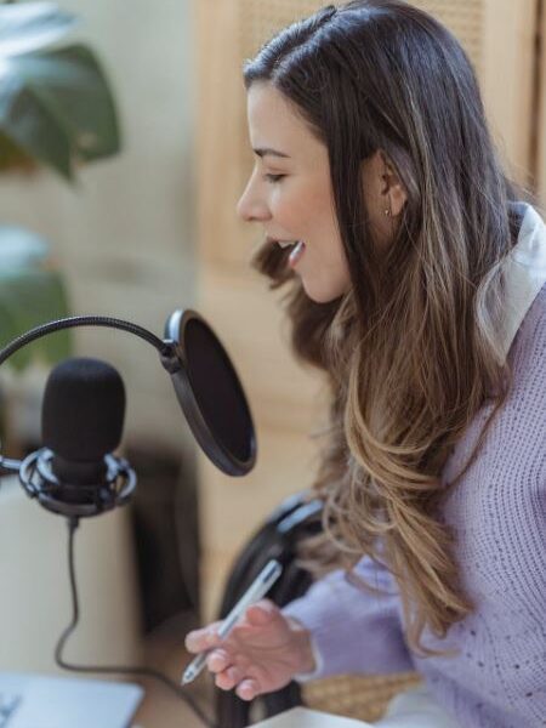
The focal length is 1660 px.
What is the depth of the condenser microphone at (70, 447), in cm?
132.8
